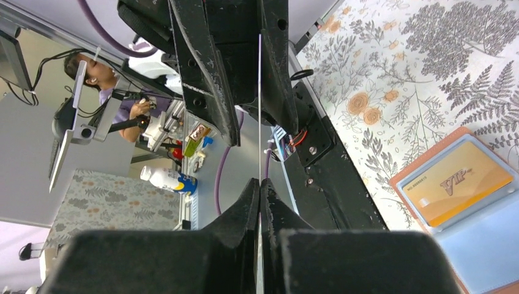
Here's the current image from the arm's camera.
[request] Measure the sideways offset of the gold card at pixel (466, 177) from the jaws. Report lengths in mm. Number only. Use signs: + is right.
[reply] 210
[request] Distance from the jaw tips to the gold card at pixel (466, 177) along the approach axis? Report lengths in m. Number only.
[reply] 0.069
